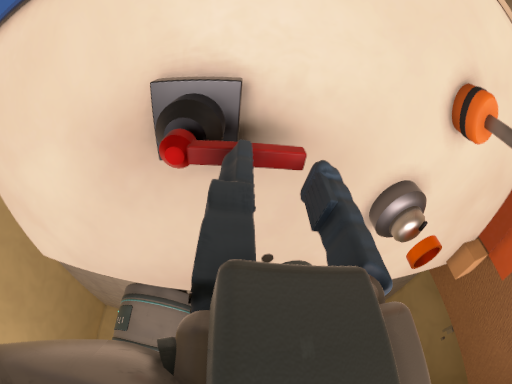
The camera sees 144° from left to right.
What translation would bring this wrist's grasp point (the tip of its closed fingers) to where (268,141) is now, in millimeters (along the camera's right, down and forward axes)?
(21, -38, 91)

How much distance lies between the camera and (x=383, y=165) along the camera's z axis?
265mm

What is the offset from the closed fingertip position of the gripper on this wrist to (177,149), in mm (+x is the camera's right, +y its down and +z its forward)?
(-52, -8, -9)

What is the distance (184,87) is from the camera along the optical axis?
171 millimetres

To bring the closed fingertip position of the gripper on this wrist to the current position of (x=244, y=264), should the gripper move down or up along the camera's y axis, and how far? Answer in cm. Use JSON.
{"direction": "down", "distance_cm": 3.5}

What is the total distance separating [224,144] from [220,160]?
0.012 meters

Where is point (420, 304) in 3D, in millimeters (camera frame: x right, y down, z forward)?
(2842, 1944, 2317)

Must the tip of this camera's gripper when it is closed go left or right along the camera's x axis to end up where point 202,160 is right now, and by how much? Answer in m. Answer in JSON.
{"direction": "left", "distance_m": 0.034}

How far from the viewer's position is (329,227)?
11.5 cm

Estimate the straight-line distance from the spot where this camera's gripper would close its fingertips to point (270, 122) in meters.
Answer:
0.097

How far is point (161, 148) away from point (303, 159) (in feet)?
0.357

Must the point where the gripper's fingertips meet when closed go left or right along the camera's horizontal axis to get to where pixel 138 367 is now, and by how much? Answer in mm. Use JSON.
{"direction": "left", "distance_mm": 16}

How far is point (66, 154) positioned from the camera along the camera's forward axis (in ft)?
0.733

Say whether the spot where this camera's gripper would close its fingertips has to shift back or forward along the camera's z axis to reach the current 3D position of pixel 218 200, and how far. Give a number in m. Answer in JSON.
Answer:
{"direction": "back", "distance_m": 0.066}

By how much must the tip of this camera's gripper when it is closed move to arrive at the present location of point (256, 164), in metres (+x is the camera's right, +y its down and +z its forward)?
(0.006, 0.003, 0.002)

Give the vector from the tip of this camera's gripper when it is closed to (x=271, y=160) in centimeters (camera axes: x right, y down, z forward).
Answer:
(1.7, 0.0, 0.1)

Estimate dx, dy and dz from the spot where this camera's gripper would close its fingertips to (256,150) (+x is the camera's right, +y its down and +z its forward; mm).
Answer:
(6, -7, -5)

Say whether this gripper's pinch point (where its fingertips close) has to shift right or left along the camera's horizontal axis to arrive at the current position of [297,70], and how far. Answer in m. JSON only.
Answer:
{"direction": "right", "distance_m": 0.050}

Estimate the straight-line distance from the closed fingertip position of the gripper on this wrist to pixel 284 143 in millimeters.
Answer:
108
